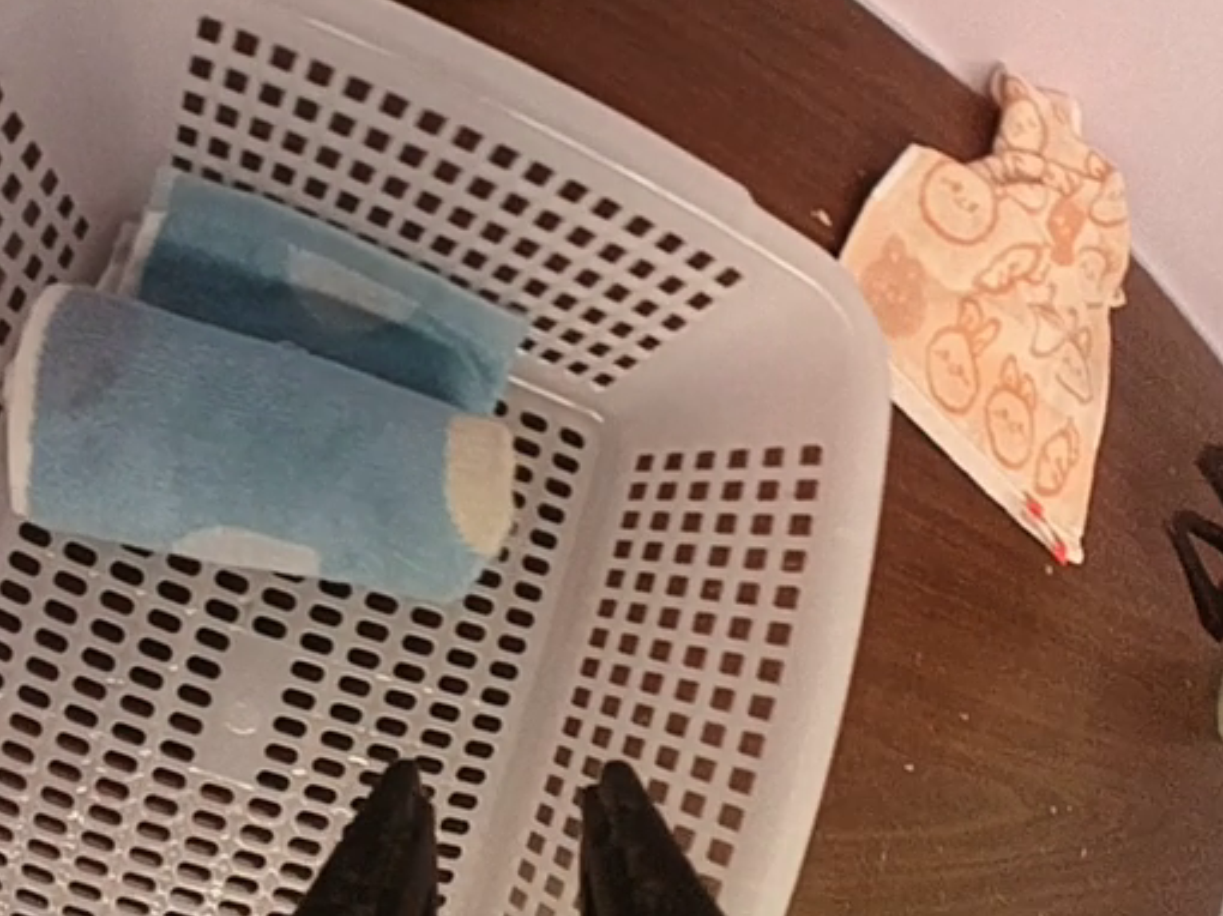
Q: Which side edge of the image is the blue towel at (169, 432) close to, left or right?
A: left
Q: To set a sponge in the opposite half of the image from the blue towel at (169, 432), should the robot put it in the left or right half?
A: right
